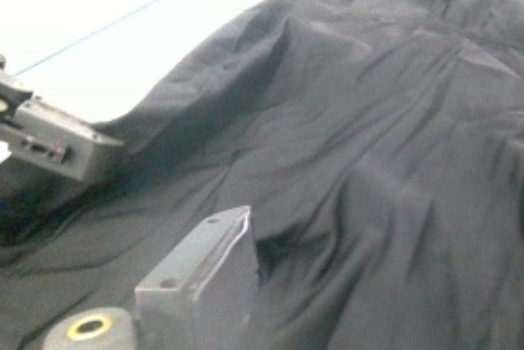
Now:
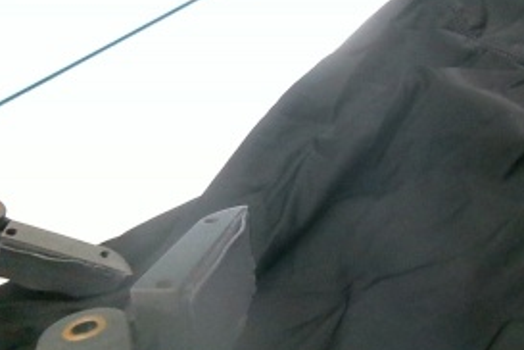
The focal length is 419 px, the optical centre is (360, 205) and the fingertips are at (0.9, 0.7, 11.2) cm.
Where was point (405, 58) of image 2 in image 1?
[288, 17]
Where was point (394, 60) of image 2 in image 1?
[279, 17]
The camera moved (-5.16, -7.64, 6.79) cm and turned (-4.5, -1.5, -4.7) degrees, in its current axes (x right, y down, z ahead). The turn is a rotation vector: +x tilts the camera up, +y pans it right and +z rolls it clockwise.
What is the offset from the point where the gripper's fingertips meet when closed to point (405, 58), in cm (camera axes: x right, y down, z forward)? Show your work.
Same point in image 1: (288, 17)
Lens distortion: small
Without the rotation = (288, 17) rotated by (4.5, 1.5, 4.7) degrees = (314, -28)
Disparity in x = 314 - 405 = -91 px
Pixels from centre = 314 - 360 = -46 px
Depth = (focal length * move right - pixels from centre * move ahead) / disparity = (419 * (-5.16) - (-46) * 6.79) / (-91) = (-2162.04 - (-312.34)) / (-91) = -1849.7 / (-91) = 20.3 cm
Right of the camera = (x - centre x) * depth / focal length = (405 - 360) * 20.3 / 419 = 2.2 cm
Down from the camera = (y - centre y) * depth / focal length = (58 - 205) * 20.3 / 419 = -7.1 cm
From the fingertips = (right, down, depth) - fingertips = (2.2, -7.1, 20.3) - (0.9, 0.7, 11.2) = (1.3, -7.8, 9.1) cm
Would closing now pinch that exact spot? no
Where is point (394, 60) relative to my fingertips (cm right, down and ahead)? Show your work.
Same point in image 1: (279, 17)
Lens distortion: small
Without the rotation = (279, 17) rotated by (4.5, 1.5, 4.7) degrees = (305, -29)
Disparity in x = 305 - 394 = -89 px
Pixels from centre = 305 - 360 = -55 px
Depth = (focal length * move right - pixels from centre * move ahead) / disparity = (419 * (-5.16) - (-55) * 6.79) / (-89) = (-2162.04 - (-373.45)) / (-89) = -1788.59 / (-89) = 20.1 cm
Right of the camera = (x - centre x) * depth / focal length = (394 - 360) * 20.1 / 419 = 1.6 cm
Down from the camera = (y - centre y) * depth / focal length = (60 - 205) * 20.1 / 419 = -7.0 cm
From the fingertips = (right, down, depth) - fingertips = (1.6, -7.0, 20.1) - (0.9, 0.7, 11.2) = (0.7, -7.7, 8.9) cm
Would closing now pinch that exact spot? no
